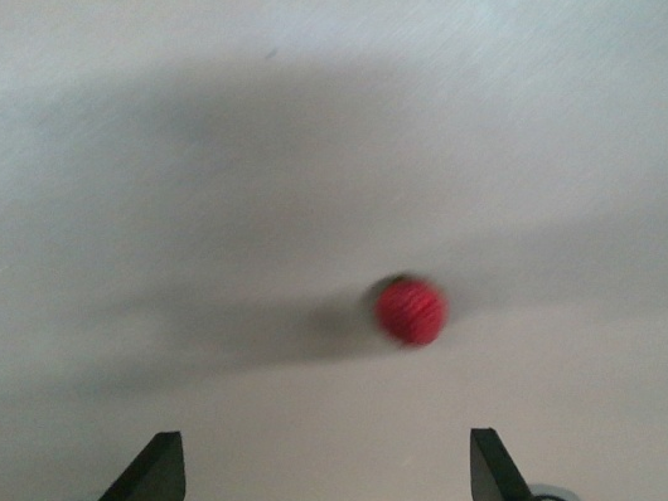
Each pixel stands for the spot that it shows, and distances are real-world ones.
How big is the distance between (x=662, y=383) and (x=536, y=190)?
0.128 metres

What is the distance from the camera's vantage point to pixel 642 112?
0.194m

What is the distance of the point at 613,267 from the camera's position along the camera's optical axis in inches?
8.57

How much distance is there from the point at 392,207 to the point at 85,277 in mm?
148

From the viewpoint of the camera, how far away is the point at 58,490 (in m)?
0.284

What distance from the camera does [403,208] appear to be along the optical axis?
0.214 meters

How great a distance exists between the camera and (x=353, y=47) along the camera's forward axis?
19.2 cm

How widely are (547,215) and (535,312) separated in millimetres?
48

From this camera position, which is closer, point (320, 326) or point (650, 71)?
point (650, 71)

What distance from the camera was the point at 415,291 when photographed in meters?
0.212

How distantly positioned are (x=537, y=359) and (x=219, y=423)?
16.8 centimetres

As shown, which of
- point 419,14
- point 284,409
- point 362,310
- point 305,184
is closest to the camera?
point 419,14

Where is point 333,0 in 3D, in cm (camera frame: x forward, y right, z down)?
(18.7, 0.0, -9.5)

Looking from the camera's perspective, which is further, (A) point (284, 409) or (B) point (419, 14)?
(A) point (284, 409)

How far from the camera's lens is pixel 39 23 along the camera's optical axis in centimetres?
19.6

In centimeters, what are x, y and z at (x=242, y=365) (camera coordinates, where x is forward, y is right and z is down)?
(24.7, -4.6, 5.8)

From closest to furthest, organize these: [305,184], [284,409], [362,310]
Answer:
1. [305,184]
2. [362,310]
3. [284,409]

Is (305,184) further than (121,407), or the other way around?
(121,407)

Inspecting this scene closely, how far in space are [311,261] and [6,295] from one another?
0.487 feet

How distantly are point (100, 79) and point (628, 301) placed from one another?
253 millimetres

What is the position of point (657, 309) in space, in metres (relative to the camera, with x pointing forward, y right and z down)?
(0.224, 0.155, 0.028)

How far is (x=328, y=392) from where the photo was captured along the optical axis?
250 millimetres

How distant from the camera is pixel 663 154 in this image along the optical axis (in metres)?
0.199
